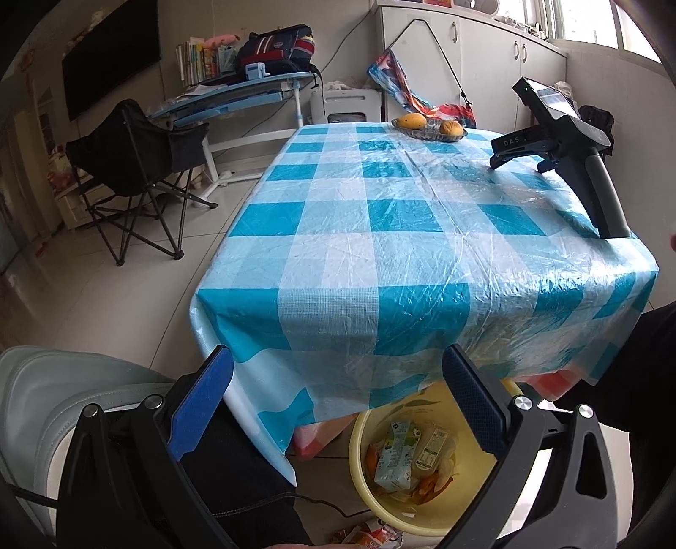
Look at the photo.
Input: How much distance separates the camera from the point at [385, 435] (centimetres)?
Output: Roughly 37.1 cm.
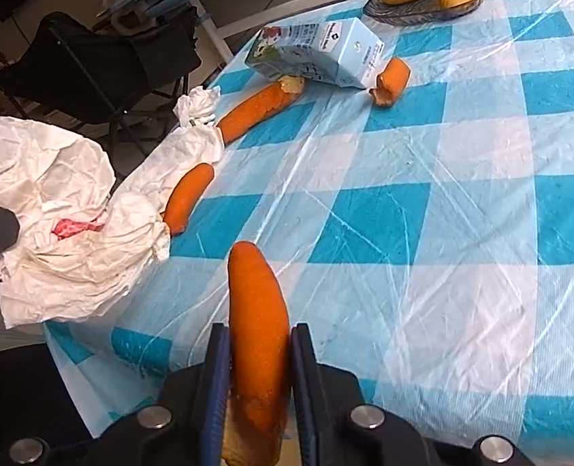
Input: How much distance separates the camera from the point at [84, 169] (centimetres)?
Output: Roughly 17.5 cm.
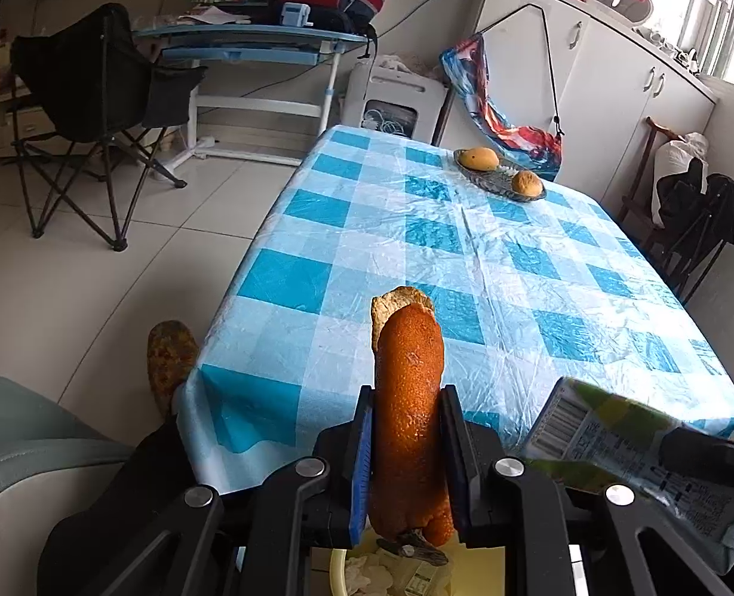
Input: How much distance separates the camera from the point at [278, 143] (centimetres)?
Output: Roughly 151.2 cm.
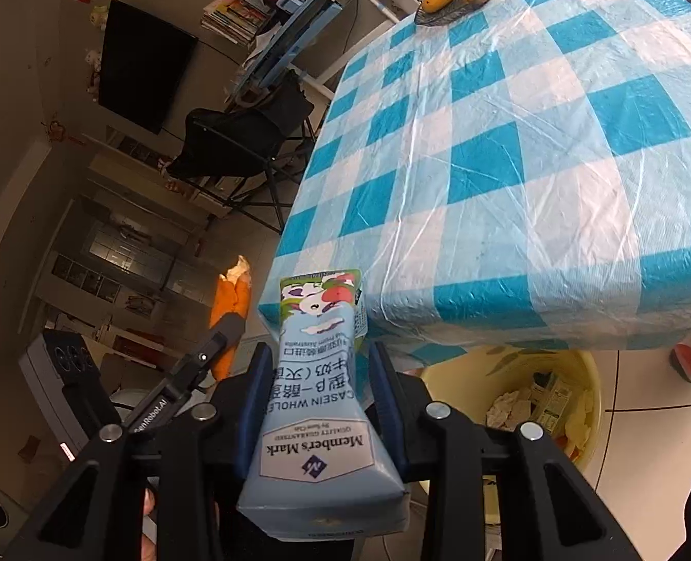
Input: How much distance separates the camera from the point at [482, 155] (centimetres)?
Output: Roughly 17.6 cm.
